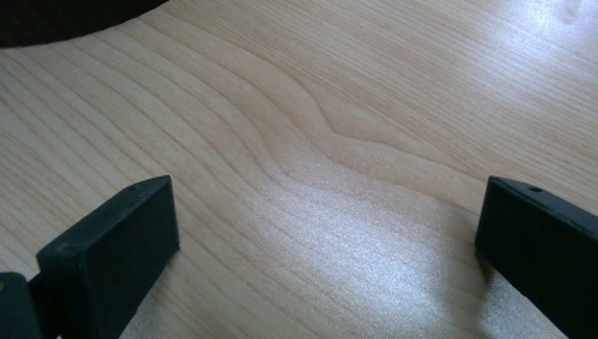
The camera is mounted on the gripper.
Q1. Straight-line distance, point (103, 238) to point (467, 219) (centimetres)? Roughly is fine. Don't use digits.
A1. eleven centimetres

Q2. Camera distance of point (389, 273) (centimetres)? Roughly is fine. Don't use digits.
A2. ten centimetres

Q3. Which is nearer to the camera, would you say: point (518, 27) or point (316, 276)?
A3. point (316, 276)

